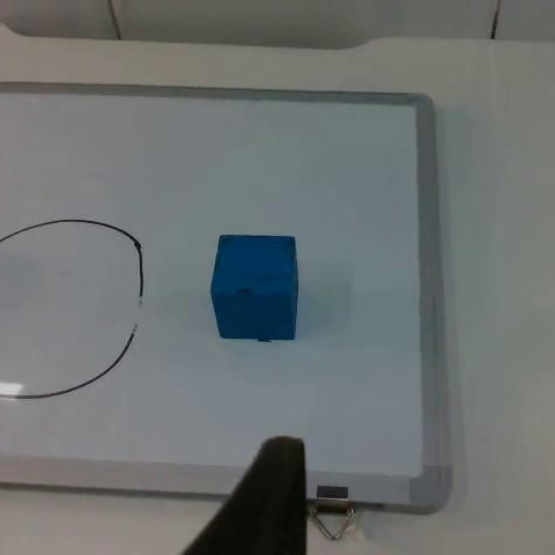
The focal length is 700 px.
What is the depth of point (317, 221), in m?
0.537
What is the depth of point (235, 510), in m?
0.092
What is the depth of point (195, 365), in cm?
45.3
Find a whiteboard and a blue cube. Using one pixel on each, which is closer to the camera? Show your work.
Whiteboard: at (428, 290), depth ≈ 49.3 cm
Blue cube: at (257, 288), depth ≈ 42.5 cm
Depths: 42.5 < 49.3
Answer: blue cube
